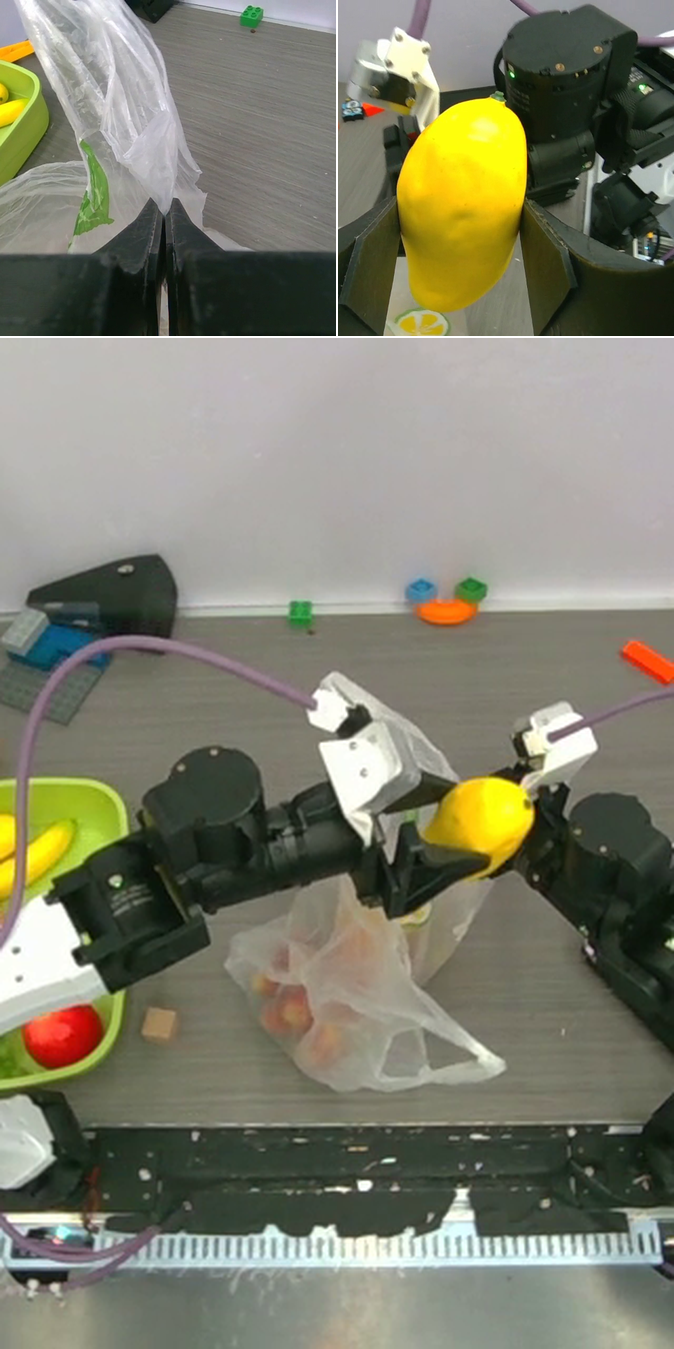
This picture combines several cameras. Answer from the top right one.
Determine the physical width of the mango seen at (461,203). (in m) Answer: About 0.054 meters, judging by the image.
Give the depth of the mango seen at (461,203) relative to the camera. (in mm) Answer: 118 millimeters.
